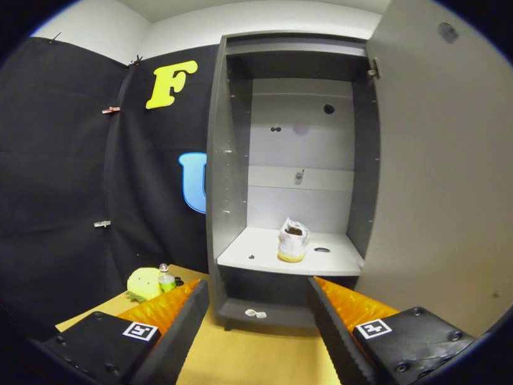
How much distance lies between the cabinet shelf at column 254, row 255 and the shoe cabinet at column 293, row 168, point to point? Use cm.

36.4 centimeters

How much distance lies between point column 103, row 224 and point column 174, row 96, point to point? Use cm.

87.3 centimeters

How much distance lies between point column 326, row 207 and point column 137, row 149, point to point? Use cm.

91.2 centimeters

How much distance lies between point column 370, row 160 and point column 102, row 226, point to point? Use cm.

128.8 centimeters

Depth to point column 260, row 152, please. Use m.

0.713 meters

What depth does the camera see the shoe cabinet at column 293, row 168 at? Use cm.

69.9 centimeters

